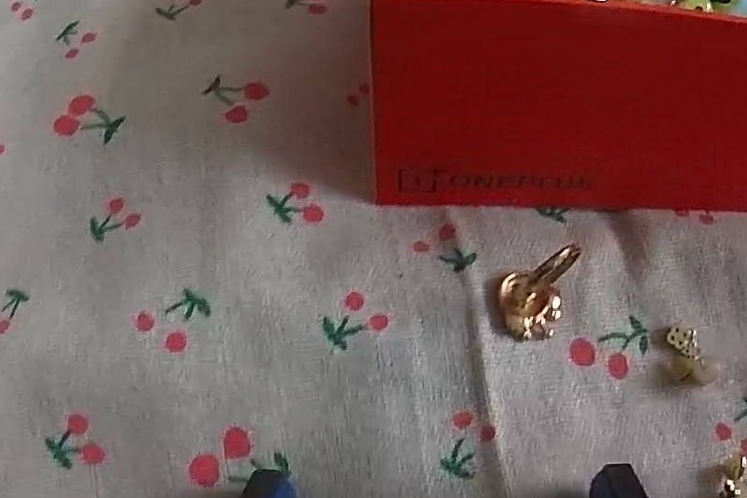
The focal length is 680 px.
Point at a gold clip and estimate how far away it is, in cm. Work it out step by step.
Pixel: (528, 296)
Opposite edges: (505, 278), (560, 295)
Size in the image = sqrt((560 - 505)^2 + (295 - 278)^2) = 58 px
Real size: about 1.2 cm
Depth = focal length * real size / size in the image = 680 * 1.2 / 58 = 14.1 cm
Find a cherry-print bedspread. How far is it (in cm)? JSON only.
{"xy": [47, 254], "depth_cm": 12.8}
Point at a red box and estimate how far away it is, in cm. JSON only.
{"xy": [502, 99], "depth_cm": 11.8}
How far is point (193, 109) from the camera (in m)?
0.146
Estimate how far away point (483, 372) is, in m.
0.130
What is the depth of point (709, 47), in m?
0.106
